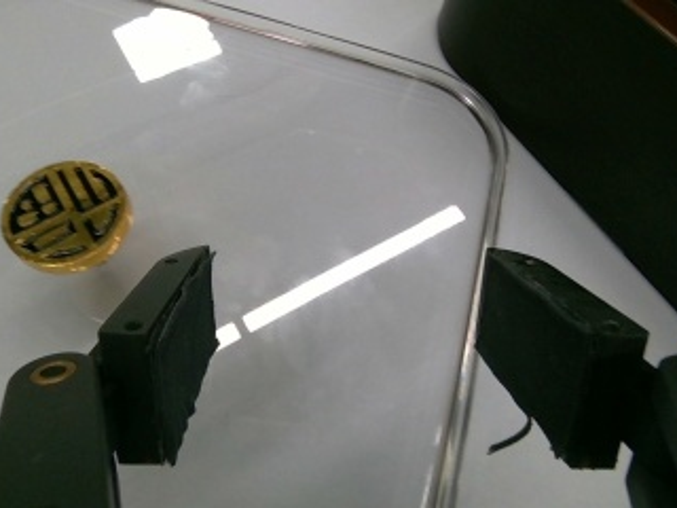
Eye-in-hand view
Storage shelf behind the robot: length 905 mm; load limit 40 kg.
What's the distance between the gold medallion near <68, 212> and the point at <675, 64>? It comes to 7 in.
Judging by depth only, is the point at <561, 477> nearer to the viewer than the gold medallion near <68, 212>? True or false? false
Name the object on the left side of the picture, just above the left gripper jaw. A round gold-and-black knob
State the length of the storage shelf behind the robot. The storage shelf behind the robot is 905 mm long.
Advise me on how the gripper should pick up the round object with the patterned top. Close the jaws gently around its round rim, taking care not to scrape the shiny surface below.
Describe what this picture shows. Two black gripper jaws are held over a glossy, light-coloured surface with a curved metallic rim, with a round gold-and-black knob on the left and a large dark object at the upper right.
